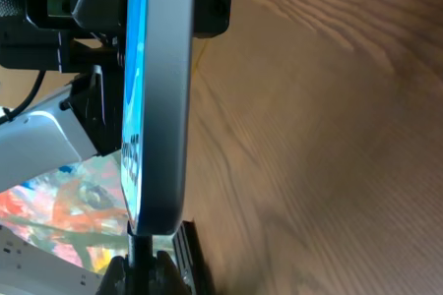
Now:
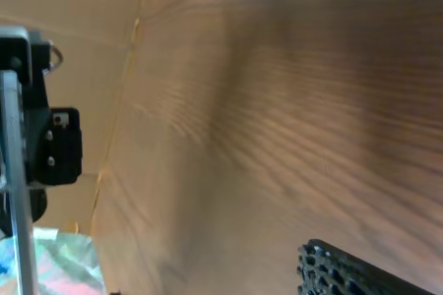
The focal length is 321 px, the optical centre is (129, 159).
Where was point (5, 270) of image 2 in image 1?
[69, 170]
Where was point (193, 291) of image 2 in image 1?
[317, 262]
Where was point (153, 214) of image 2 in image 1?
[262, 149]
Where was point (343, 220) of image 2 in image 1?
out of view
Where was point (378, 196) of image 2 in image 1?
out of view
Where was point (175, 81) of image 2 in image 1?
out of view
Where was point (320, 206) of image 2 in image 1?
out of view
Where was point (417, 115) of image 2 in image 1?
out of view
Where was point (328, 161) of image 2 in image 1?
out of view
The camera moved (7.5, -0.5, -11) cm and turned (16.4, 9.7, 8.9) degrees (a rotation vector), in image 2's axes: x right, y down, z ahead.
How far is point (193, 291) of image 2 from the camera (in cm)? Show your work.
Match in image 1: (317, 262)
Lens distortion: small
Without the rotation = (317, 262) rotated by (-16.4, -9.7, -8.9) degrees = (289, 332)
Shift in x = 289 - 193 = 96 px
Pixels from centre = 289 - 129 = 160 px
Depth = (focal length * move right - pixels from centre * move ahead) / shift = (321 * 7.5 - 160 * (-11)) / 96 = (2407.5 - (-1760)) / 96 = 4167.5 / 96 = 43.4 cm
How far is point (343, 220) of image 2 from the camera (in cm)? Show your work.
Match in image 1: out of view, so can't triangulate
Estimated depth: about 24.5 cm
